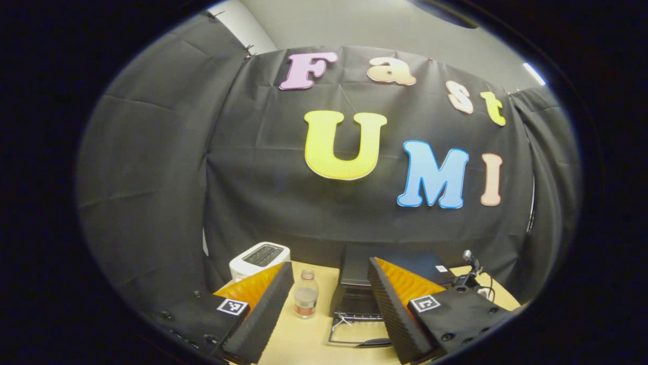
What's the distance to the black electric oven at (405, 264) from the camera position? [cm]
42.4 cm
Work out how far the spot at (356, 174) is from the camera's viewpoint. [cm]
66.7 cm
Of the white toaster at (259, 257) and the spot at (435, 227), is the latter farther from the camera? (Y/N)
Y
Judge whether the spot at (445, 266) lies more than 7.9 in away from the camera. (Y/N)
Y
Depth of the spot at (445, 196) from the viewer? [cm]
61.8 cm
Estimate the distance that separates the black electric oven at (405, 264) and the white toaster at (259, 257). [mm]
457 mm
